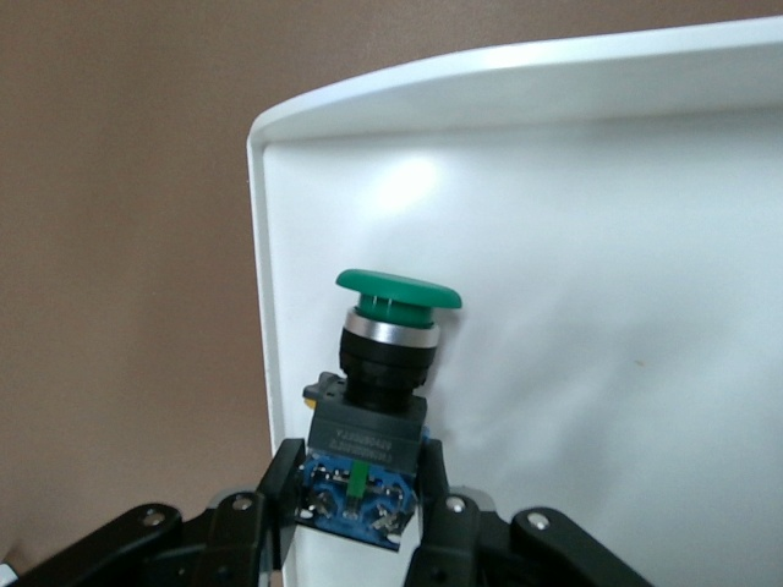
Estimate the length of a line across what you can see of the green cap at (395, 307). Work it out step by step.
Actual size ~ 1.5 cm
Edge pixels: (392, 324), (401, 277)
Size in the image = sqrt((401 - 392)**2 + (324 - 277)**2) = 48 px
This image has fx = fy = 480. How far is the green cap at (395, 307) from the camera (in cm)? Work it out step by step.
Distance from the camera = focal length * actual size / size in the image = 480 * 1.5 / 48 = 15.0 cm
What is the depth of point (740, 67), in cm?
11.4
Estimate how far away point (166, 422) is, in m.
0.285
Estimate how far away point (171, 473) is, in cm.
29.0
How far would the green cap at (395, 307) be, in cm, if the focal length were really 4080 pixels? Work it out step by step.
Distance from the camera = focal length * actual size / size in the image = 4080 * 1.5 / 48 = 127.5 cm
